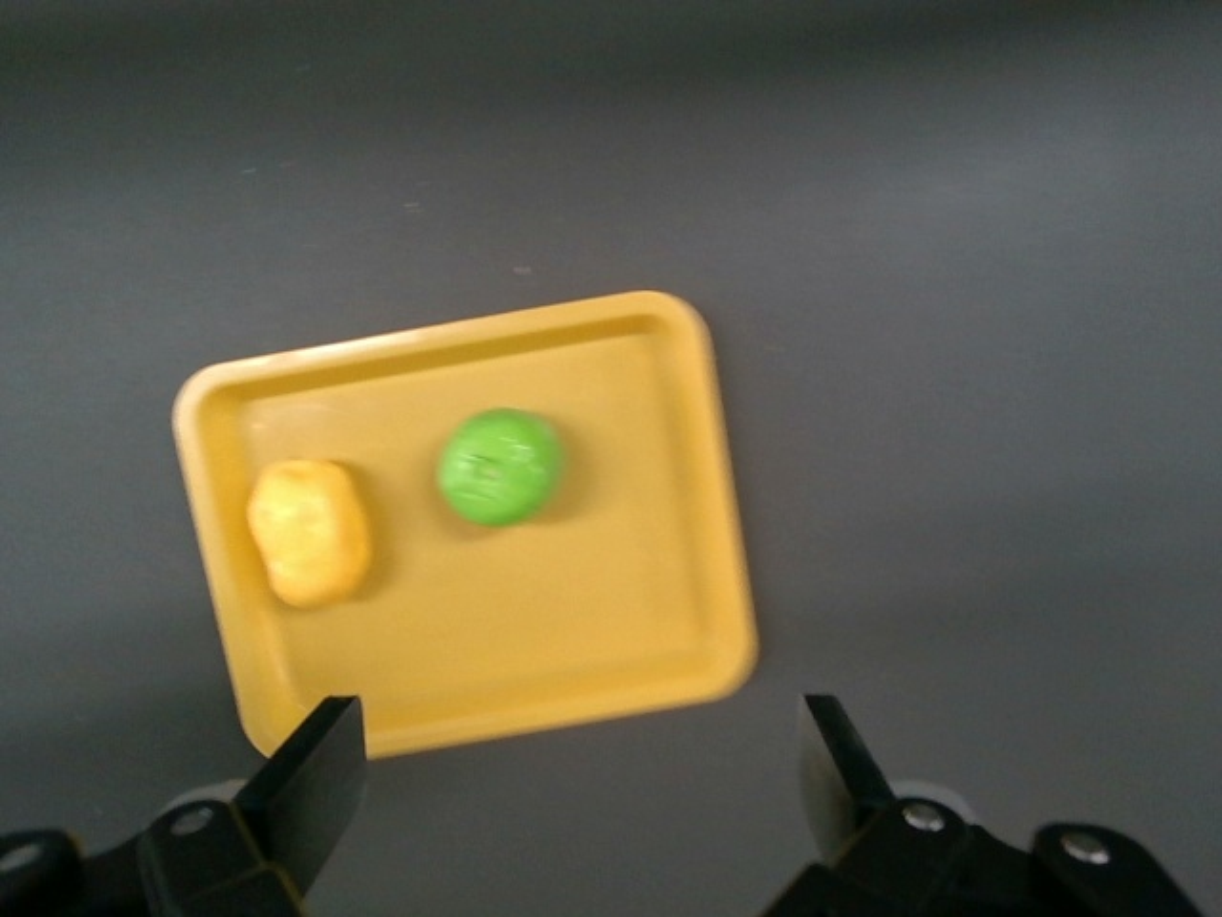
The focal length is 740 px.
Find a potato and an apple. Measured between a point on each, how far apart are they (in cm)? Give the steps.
Potato: pixel (310, 530), depth ~ 43.2 cm
Apple: pixel (501, 469), depth ~ 42.0 cm
Offset in the image plane ~ 12.0 cm
Depth offset = 43.2 - 42.0 = 1.2 cm
Straight-line distance = sqrt(offset in the image plane**2 + depth offset**2) = sqrt(12.0**2 + 1.2**2) = 12.1 cm
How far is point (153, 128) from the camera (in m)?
0.462
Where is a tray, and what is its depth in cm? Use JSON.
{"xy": [631, 631], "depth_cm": 49.9}
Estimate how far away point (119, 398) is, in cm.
47.6
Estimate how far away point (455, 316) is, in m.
0.479
